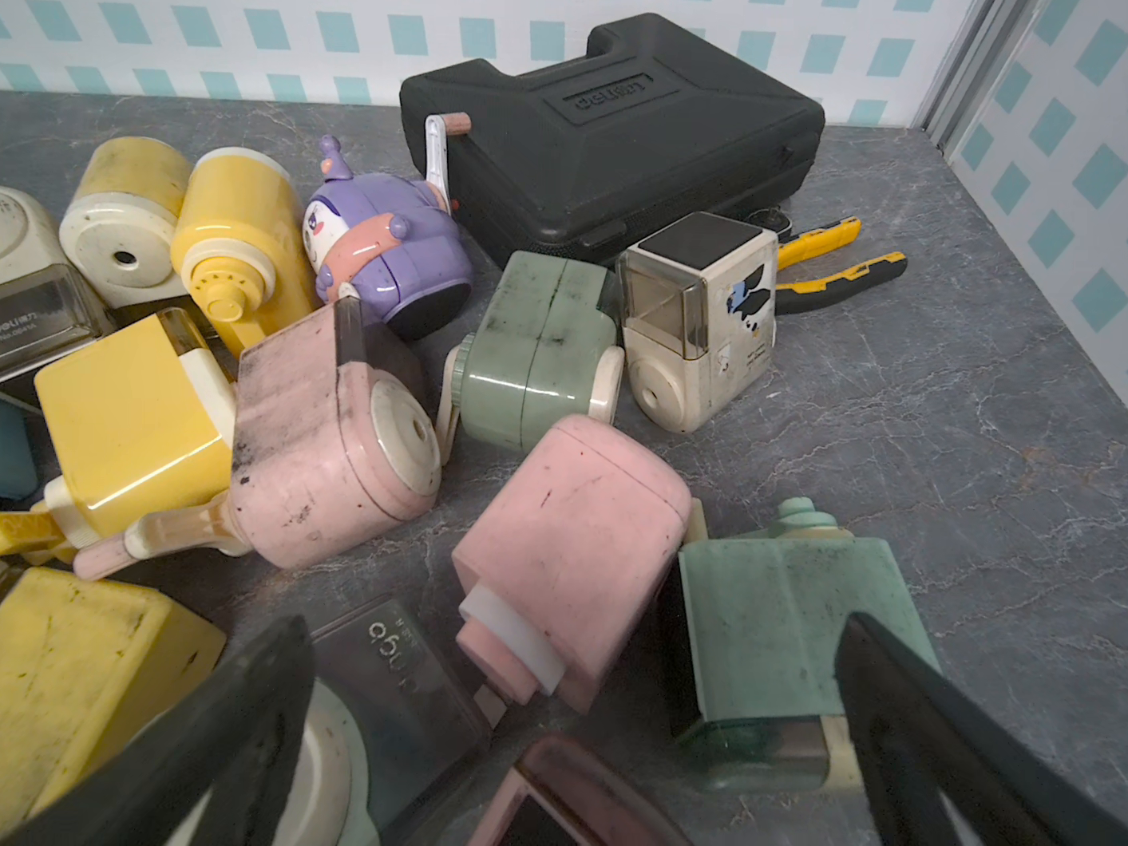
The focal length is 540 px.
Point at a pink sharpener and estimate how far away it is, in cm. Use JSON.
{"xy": [568, 534], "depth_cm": 15.8}
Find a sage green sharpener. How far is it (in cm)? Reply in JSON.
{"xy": [776, 617], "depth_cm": 16.9}
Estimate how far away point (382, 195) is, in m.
0.270
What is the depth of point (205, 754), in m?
0.065
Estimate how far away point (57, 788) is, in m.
0.145
